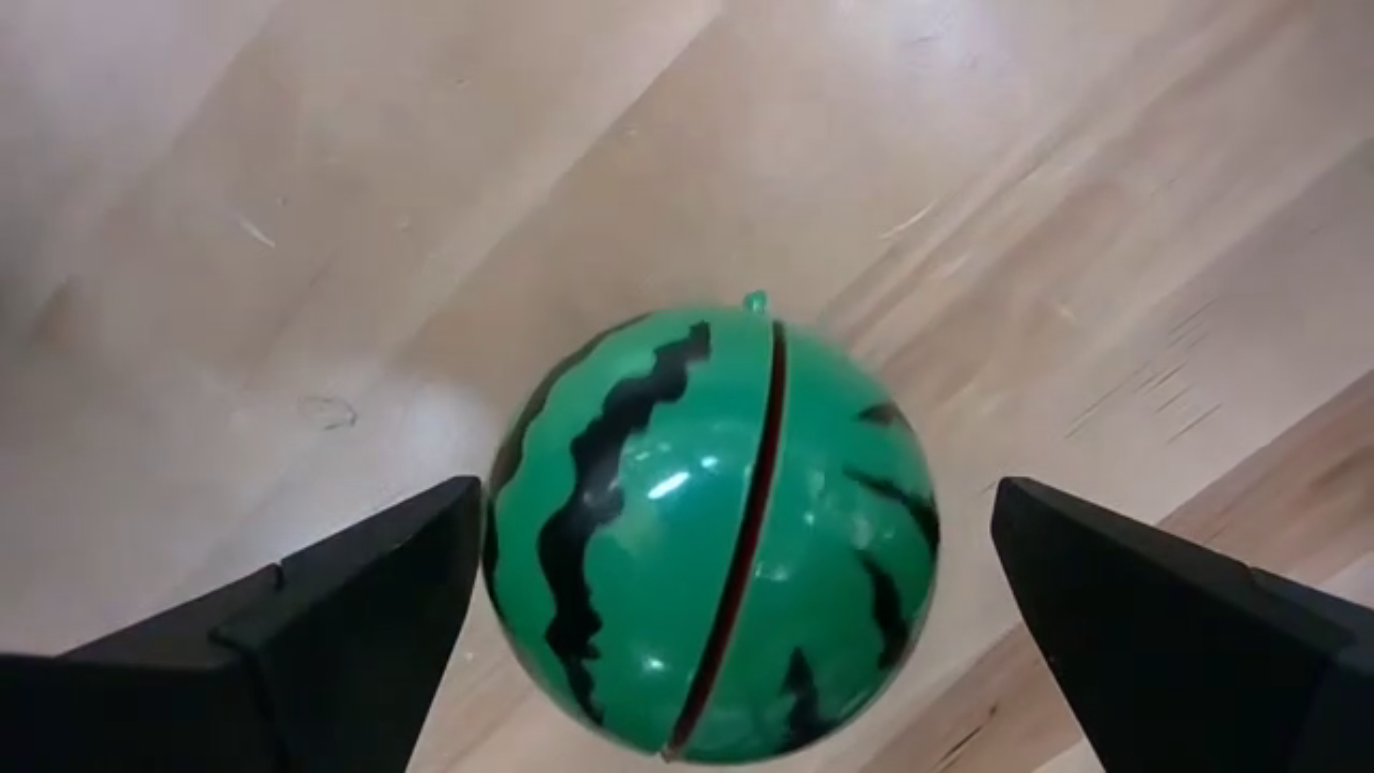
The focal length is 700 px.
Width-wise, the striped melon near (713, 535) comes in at 6.4 cm.
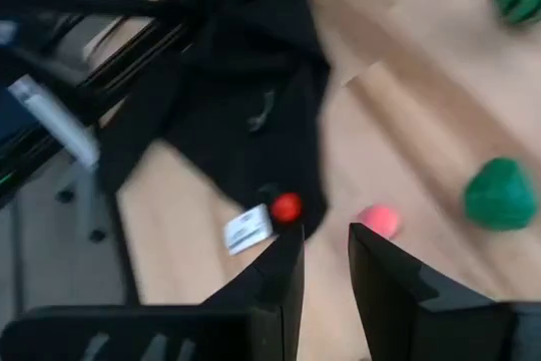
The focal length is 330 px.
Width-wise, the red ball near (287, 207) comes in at 3.0 cm.
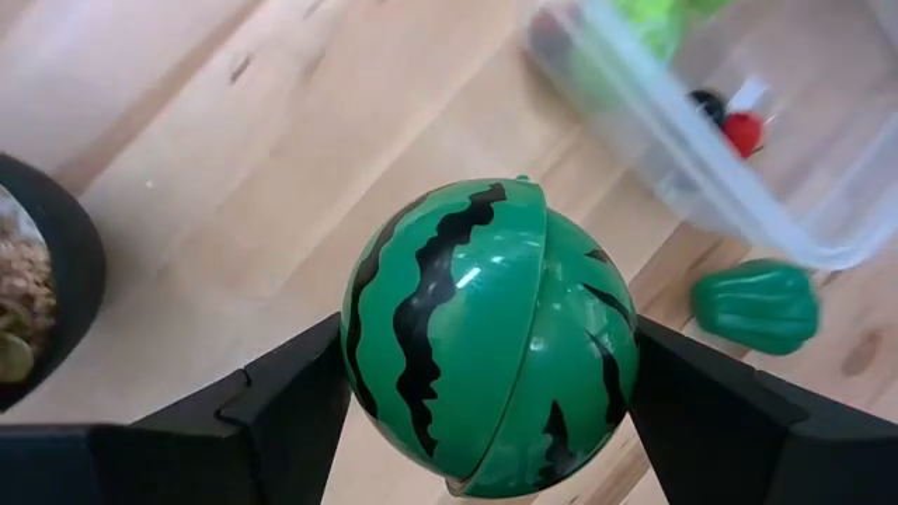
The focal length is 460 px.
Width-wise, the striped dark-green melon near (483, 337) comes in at 5.8 cm.
